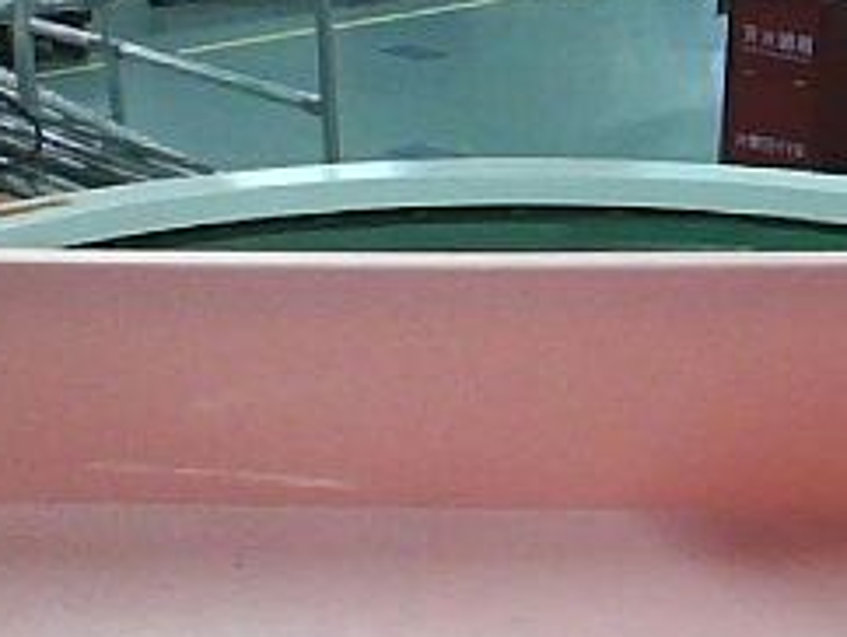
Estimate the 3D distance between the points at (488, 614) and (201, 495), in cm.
8.5
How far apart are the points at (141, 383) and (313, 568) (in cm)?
7.0
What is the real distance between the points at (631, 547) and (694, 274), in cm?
9.7
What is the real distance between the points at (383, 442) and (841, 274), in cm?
12.9
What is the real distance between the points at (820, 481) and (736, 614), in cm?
4.3
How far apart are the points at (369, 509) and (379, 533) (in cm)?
0.7
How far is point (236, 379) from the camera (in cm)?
42.7
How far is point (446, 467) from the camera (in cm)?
46.2
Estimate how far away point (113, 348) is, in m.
0.415
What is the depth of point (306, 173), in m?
1.716
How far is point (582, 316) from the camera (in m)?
0.411
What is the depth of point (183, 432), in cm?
44.4
